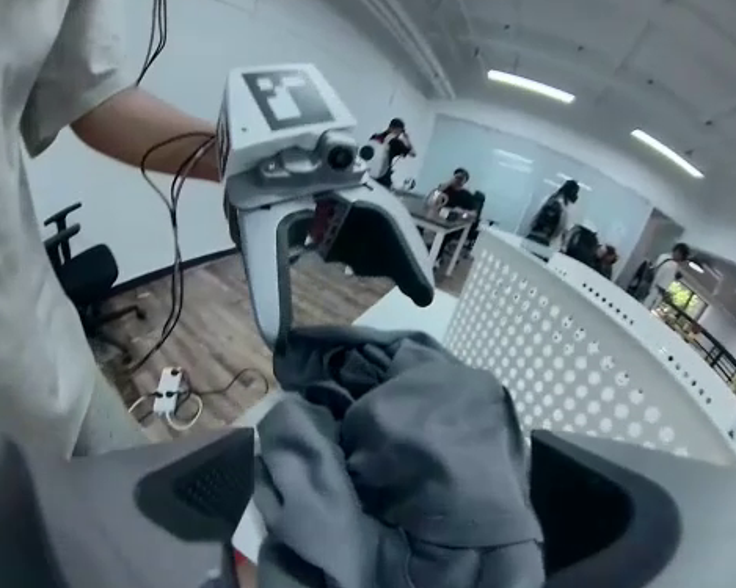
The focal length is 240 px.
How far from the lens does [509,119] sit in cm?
364.3

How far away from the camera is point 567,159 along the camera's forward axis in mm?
3299

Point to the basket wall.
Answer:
[593,358]

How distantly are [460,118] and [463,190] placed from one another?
248.5 centimetres

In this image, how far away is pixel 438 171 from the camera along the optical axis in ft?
15.188

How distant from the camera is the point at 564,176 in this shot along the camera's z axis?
3421 millimetres

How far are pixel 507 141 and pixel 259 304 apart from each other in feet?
17.961

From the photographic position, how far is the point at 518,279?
0.249 metres

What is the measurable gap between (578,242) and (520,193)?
3.369 m

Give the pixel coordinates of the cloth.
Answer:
(421,458)

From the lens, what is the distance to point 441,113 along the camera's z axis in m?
4.262

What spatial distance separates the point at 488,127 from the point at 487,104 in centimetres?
51.0

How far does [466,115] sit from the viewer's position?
402.5 centimetres

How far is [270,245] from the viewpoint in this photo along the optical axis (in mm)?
125

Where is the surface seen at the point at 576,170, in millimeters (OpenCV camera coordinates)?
(3810, -2398, 3260)

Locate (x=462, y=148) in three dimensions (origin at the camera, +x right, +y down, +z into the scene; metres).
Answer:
(1.877, -3.013, 4.274)
